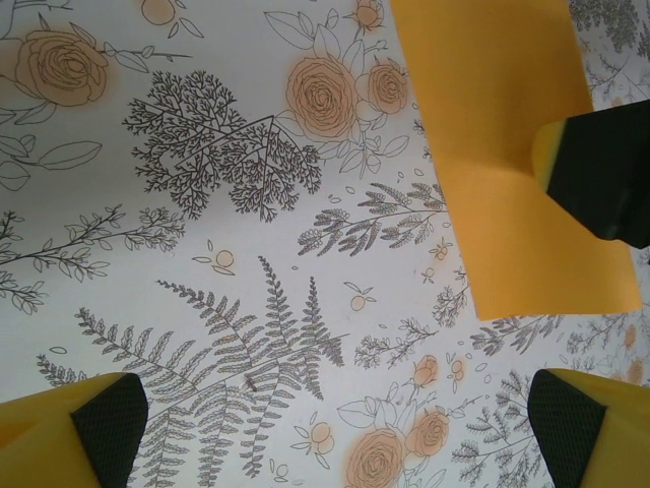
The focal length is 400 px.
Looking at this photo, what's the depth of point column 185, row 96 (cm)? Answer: 16.1 centimeters.
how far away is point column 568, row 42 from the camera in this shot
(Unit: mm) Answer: Around 201 millimeters.
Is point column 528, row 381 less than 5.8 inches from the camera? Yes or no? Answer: no
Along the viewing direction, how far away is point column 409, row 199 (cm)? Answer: 22.2 centimeters or so.
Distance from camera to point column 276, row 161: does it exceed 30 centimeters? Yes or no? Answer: no
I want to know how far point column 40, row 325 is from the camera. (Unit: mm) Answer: Roughly 138 millimeters.
